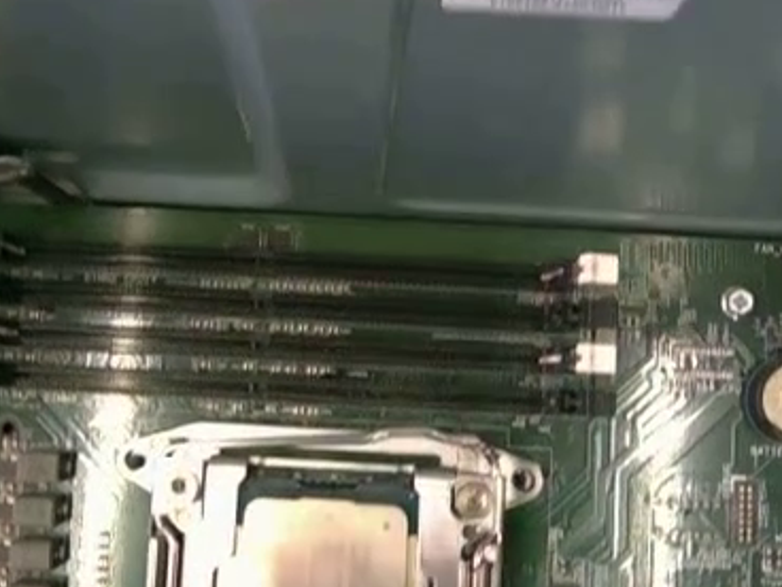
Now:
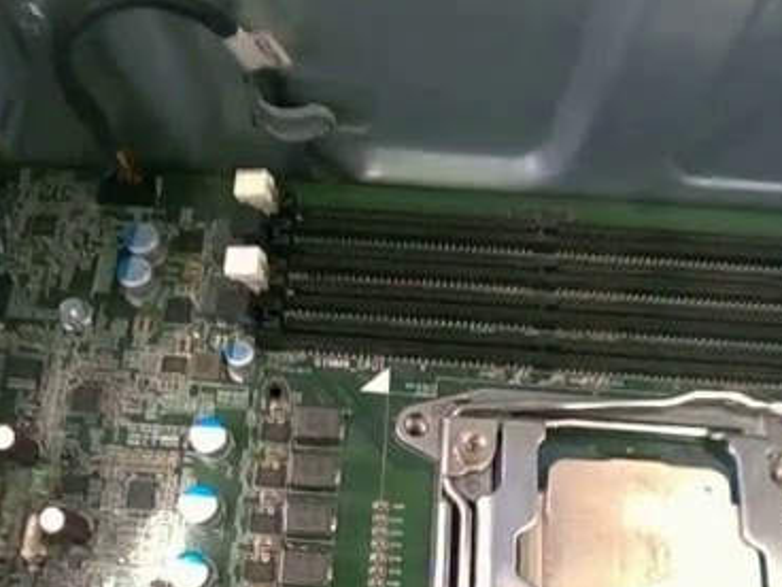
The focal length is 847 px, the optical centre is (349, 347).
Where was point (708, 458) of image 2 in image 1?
[396, 492]
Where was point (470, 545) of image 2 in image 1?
[176, 574]
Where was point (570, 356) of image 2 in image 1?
[283, 388]
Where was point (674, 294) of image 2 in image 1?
[387, 323]
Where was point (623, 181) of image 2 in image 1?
[346, 203]
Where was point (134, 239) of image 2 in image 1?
out of view
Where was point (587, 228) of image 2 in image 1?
[309, 253]
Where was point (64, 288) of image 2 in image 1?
out of view
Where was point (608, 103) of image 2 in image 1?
[294, 160]
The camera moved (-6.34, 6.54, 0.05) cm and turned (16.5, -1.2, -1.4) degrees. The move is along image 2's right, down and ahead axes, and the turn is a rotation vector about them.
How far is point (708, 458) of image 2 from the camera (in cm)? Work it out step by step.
In image 1: (396, 492)
Lens distortion: small
Without the rotation = (396, 492) rotated by (-16.5, 1.2, 1.4) degrees = (412, 766)
Shift in y = 766 - 458 = 308 px
Pixels from centre = 766 - 347 = 419 px
Depth = (focal length * move down - pixels from centre * move ahead) / shift = (847 * 6.54 - 419 * 0.05) / 308 = (5539.38 - 20.95) / 308 = 5518.43 / 308 = 17.9 cm
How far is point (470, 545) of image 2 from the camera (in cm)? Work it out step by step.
In image 1: (176, 574)
Lens distortion: small
Without the rotation = (176, 574) rotated by (-16.5, 1.2, 1.4) degrees = (164, 859)
Shift in y = 859 - 545 = 314 px
Pixels from centre = 859 - 347 = 512 px
Depth = (focal length * move down - pixels from centre * move ahead) / shift = (847 * 6.54 - 512 * 0.05) / 314 = (5539.38 - 25.6) / 314 = 5513.78 / 314 = 17.6 cm
